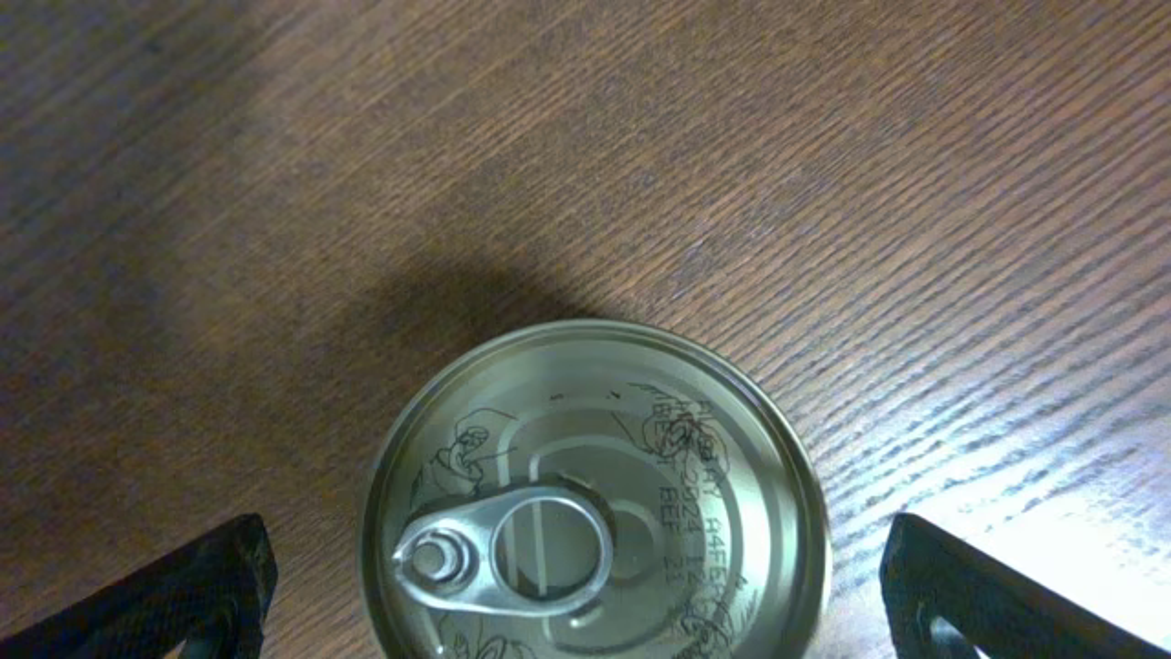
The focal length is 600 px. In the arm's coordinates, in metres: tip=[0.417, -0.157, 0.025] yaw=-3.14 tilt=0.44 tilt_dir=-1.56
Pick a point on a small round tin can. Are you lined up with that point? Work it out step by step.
Small round tin can: at (595, 511)
Where the gripper would land: (578, 541)
Gap right in the picture: about 0.003 m
Gap up in the picture: about 0.005 m
Picture right, in the arm's axes = (cos(yaw), sin(yaw)) = (cos(-3.14), sin(-3.14)) = (-1.000, -0.002)
Picture up, in the arm's axes = (-sin(yaw), cos(yaw)) = (0.002, -1.000)
Move = gap right * picture right + gap up * picture up = 0.003 * (-1.000, -0.002) + 0.005 * (0.002, -1.000) = (-0.003, -0.005) m
Goal = tip + move = (0.417, -0.157) + (-0.003, -0.005) = (0.414, -0.162) m
Distance to move = sqrt((-0.003)^2 + (-0.005)^2) = 0.006 m
Lined up (within 0.02 m)? 0.006 < 0.02, so yes
